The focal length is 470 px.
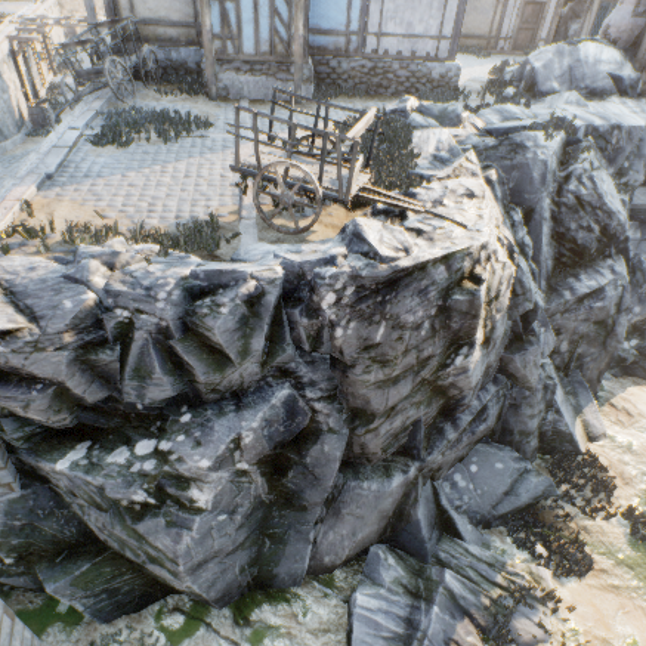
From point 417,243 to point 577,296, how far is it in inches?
321

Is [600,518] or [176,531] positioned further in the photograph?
[600,518]

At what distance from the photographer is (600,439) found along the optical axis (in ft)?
48.7

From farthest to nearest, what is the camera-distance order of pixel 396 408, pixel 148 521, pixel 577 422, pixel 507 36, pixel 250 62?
pixel 507 36 > pixel 250 62 > pixel 577 422 > pixel 396 408 > pixel 148 521

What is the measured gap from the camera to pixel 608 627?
10016 millimetres

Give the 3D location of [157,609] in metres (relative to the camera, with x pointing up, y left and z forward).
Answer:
(-5.79, 3.34, 8.84)

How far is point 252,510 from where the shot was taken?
26.9ft

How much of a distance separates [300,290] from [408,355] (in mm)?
2152

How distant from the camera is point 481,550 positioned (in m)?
10.9

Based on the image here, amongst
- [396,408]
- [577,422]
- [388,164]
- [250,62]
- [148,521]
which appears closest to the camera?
[148,521]

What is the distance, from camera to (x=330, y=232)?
8.48 meters

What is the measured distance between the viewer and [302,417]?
7.85m

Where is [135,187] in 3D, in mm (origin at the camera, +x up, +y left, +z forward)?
(2618, 3715, 9673)

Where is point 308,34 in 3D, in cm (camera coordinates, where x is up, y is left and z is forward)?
(838, 46, 1513)

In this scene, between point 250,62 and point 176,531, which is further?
point 250,62

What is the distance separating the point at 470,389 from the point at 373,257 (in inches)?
171

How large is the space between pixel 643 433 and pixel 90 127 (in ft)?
62.0

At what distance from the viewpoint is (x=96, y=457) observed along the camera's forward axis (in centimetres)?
746

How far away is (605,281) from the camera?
14.3m

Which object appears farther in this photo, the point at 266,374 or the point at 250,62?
the point at 250,62

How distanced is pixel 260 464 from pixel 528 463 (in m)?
8.04

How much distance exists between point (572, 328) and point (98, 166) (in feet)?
43.2

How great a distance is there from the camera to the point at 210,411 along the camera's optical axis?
24.3 feet
